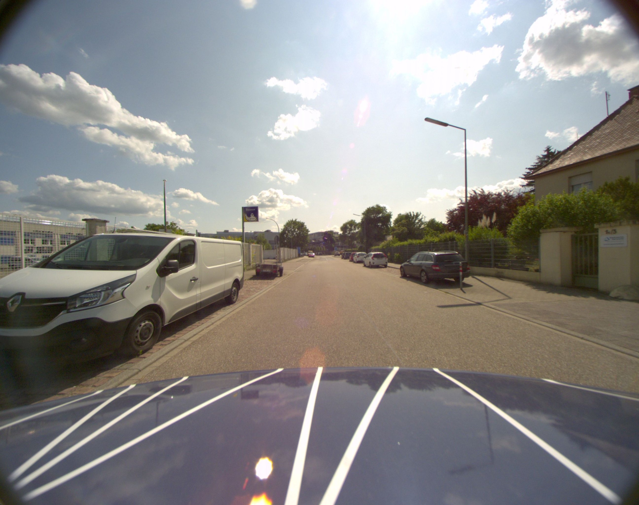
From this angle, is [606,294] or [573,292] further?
[573,292]

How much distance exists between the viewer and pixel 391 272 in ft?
54.9

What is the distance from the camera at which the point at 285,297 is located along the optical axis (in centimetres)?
858

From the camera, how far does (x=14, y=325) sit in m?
2.59

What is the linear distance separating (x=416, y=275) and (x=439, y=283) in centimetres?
108

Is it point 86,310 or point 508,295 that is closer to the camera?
point 86,310

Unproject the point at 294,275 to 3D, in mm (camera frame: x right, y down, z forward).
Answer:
(-2001, 1562, 17484)

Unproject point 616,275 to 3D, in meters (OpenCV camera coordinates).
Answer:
(8.58, 0.59, 6.51)

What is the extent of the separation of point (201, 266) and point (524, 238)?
39.8 ft

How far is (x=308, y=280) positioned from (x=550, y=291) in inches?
417

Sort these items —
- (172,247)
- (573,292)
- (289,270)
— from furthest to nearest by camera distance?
(289,270), (573,292), (172,247)

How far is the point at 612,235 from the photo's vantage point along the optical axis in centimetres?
659

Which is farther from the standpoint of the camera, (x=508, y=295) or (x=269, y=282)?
(x=269, y=282)

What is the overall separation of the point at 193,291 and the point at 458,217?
890 inches

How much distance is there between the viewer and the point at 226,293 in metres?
6.28

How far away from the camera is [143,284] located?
136 inches

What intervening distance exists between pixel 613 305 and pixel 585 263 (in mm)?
3273

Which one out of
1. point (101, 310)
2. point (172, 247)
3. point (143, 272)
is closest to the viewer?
point (101, 310)

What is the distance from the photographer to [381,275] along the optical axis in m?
15.2

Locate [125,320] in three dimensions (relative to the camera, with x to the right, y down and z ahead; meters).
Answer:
(-2.72, 0.91, 3.13)

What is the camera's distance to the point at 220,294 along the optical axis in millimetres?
5997

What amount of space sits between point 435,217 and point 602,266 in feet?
180

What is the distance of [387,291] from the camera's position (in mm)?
9050
